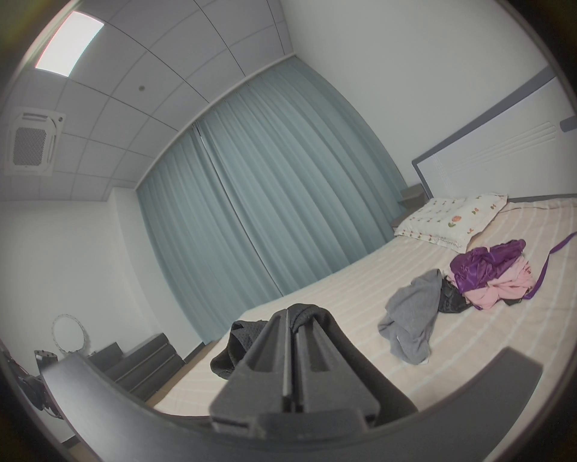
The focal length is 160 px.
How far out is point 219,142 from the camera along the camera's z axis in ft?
5.42

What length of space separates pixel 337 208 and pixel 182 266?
210.6 cm

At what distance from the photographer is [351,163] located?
4.589 feet

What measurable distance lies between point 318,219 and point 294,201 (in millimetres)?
297

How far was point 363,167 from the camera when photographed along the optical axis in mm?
1381

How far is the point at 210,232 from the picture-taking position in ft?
5.70

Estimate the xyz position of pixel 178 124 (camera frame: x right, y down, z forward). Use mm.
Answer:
(-1516, -1483, 1609)

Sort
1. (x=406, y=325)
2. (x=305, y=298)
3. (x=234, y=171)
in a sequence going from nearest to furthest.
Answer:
(x=406, y=325) → (x=305, y=298) → (x=234, y=171)

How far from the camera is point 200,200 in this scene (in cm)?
174.5

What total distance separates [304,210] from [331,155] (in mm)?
616

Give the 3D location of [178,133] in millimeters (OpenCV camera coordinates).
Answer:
(-1603, -1415, 1743)

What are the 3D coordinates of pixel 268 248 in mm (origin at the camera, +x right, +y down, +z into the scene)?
(-206, 180, 1609)

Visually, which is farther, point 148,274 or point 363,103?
point 148,274

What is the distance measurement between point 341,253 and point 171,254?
2.26m

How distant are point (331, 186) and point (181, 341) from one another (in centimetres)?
282.2

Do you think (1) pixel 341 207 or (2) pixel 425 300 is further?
(1) pixel 341 207

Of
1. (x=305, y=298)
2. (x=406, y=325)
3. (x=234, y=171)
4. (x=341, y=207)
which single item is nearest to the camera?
(x=406, y=325)

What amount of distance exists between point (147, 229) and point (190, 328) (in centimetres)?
170.6

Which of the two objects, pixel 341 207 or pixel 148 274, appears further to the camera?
pixel 148 274

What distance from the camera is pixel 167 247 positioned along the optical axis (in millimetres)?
1925

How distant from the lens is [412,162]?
1.00m

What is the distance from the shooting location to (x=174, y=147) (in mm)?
1816

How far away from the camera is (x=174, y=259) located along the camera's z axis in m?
1.91
